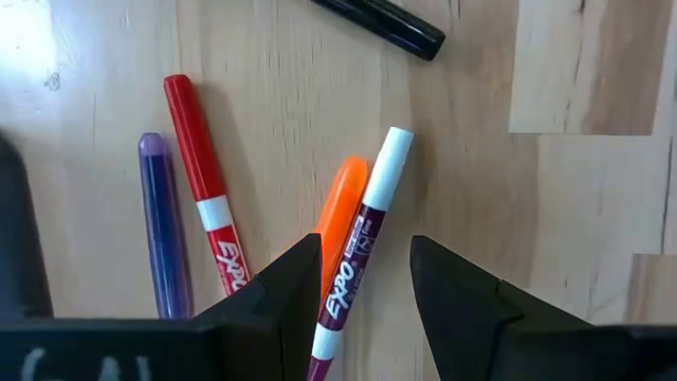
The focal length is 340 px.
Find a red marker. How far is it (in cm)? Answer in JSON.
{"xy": [207, 185], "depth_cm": 12.8}
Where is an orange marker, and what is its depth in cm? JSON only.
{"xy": [334, 223], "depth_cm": 12.4}
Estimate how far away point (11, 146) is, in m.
0.149
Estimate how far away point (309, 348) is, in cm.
8.5
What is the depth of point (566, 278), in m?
0.118
